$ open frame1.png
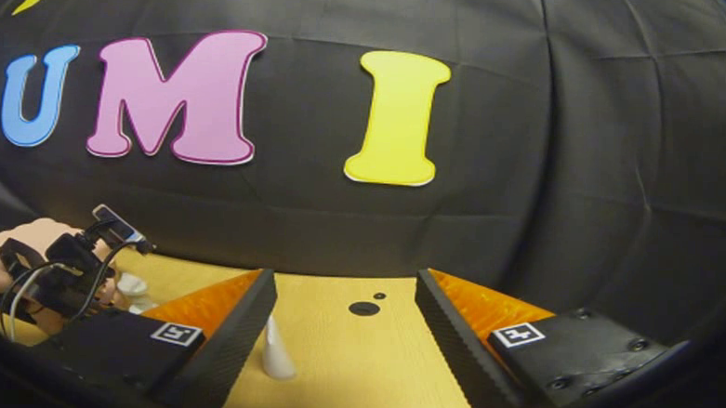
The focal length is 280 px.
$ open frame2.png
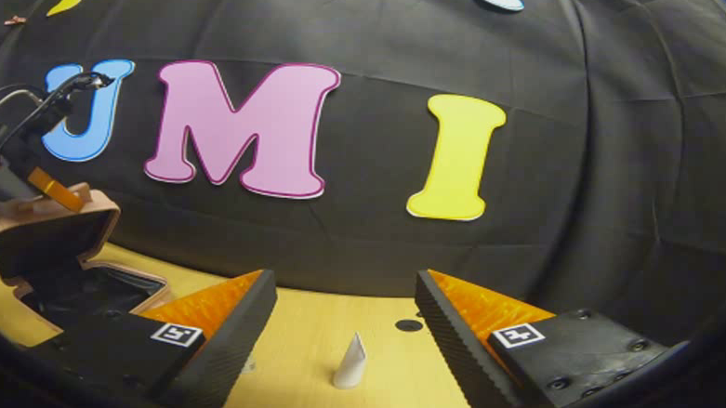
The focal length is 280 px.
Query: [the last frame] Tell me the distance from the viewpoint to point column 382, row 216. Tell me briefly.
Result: Depth: 52.5 cm.
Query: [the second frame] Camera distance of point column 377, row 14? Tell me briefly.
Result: Maybe 40.2 cm.
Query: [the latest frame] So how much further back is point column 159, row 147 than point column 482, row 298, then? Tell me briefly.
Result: My estimate is 31.8 cm.
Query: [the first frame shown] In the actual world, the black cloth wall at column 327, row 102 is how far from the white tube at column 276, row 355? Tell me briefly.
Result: Approximately 43.0 cm.
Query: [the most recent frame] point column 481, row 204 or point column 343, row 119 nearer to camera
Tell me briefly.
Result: Point column 343, row 119 is nearer.
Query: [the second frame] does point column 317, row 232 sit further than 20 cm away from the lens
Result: yes
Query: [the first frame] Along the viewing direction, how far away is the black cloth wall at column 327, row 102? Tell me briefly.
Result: That's 42.5 cm.
